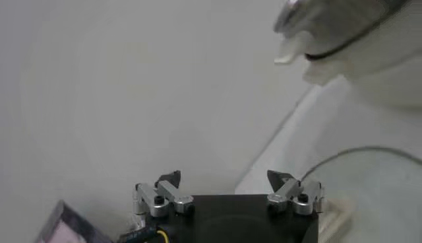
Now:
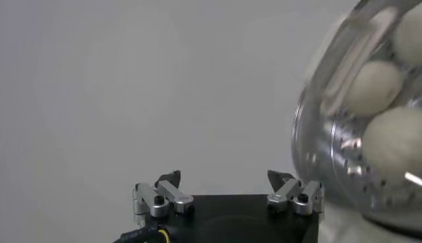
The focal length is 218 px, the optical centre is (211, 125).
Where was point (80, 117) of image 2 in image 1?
out of view
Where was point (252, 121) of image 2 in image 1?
[250, 33]
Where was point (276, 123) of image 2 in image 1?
[271, 40]
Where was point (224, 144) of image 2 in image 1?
[219, 50]
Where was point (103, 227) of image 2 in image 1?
[96, 106]
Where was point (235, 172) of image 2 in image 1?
[224, 79]
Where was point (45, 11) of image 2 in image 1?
out of view
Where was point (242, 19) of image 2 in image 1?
out of view
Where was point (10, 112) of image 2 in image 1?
out of view
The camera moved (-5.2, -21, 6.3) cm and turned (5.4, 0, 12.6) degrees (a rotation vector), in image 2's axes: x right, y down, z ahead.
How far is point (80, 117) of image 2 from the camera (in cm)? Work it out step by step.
In image 1: out of view, so can't triangulate
Estimated depth: about 56.9 cm
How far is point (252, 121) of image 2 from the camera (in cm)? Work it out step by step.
In image 1: (250, 33)
Lens distortion: small
Without the rotation = (250, 33) rotated by (-5.4, 0, -12.6) degrees = (231, 50)
Parallax in y = 50 - 121 = -71 px
Pixels from centre = 50 - 125 = -75 px
Depth = (focal length * move down - pixels from centre * move ahead) / parallax = (218 * (-21) - (-75) * 6.3) / (-71) = (-4578 - (-472.5)) / (-71) = -4105.5 / (-71) = 57.8 cm
